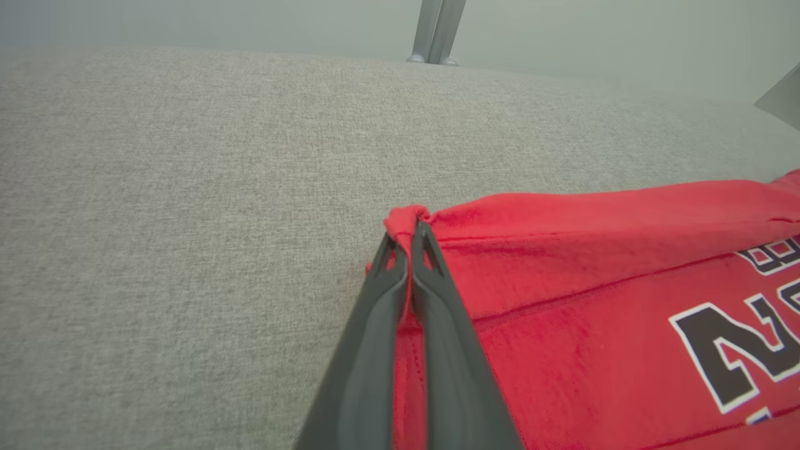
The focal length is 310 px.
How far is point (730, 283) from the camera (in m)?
0.164
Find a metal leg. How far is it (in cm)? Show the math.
Location: (438, 31)
Endpoints: (417, 27), (456, 34)
Size in pixels = √((456 - 417)² + (34 - 27)²) = 40 px
Physical size ≈ 7.3 cm
Depth = focal length · physical size / size in pixels = 310 · 7.3 / 40 = 56.6 cm
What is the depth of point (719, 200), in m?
0.183
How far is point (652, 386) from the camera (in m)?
0.124
